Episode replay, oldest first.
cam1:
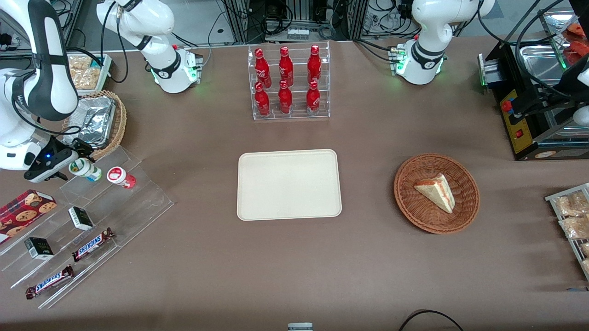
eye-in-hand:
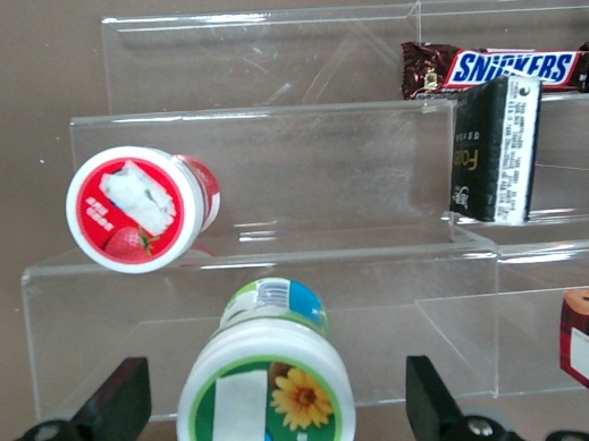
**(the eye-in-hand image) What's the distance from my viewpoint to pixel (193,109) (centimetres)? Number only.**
34.7

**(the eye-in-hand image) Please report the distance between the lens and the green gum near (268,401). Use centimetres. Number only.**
13.0

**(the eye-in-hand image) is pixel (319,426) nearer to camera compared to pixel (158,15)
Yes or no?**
Yes

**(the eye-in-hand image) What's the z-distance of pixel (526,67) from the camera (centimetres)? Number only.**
30.0

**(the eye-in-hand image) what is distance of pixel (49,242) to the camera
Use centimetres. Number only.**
35.8

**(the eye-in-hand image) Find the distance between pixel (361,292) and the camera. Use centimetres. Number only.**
22.1

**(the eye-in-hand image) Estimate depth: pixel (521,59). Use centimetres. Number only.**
29.9

